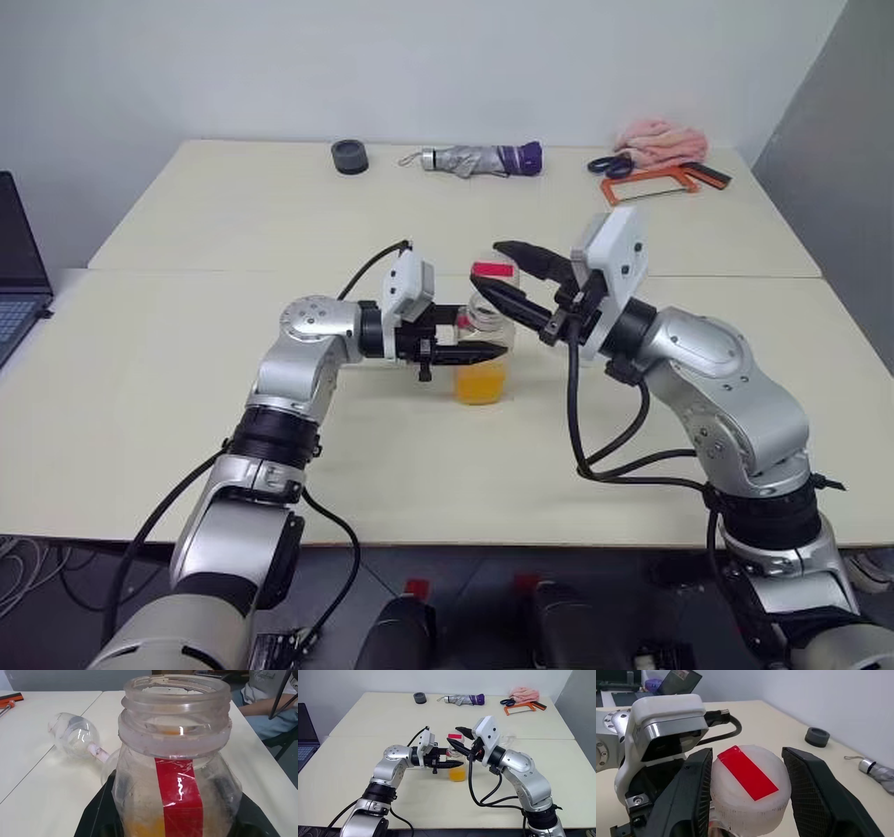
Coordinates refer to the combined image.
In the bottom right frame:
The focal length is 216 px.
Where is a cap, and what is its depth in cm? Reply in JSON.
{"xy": [750, 789], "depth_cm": 8.4}
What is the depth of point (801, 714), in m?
0.791
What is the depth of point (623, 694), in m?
0.977
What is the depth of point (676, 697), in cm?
14.1
